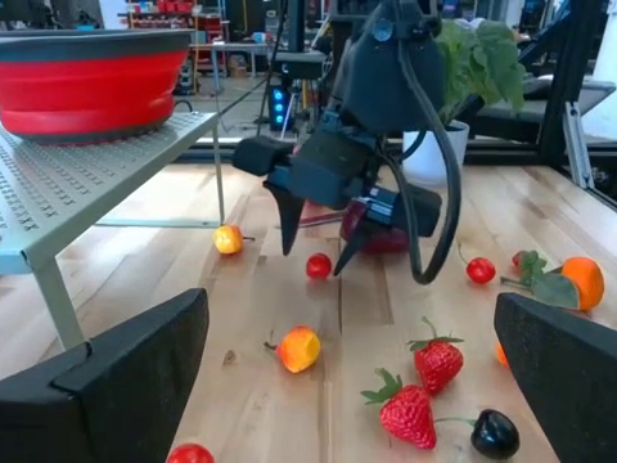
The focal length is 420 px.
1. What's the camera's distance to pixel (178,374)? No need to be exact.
89 millimeters.
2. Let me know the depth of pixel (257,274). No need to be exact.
421 millimeters.
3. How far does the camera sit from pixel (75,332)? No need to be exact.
227 millimeters.
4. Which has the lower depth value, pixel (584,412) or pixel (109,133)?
Pixel (584,412).
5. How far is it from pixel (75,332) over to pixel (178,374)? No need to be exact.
172 millimeters.
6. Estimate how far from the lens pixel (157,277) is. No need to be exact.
420 millimeters.
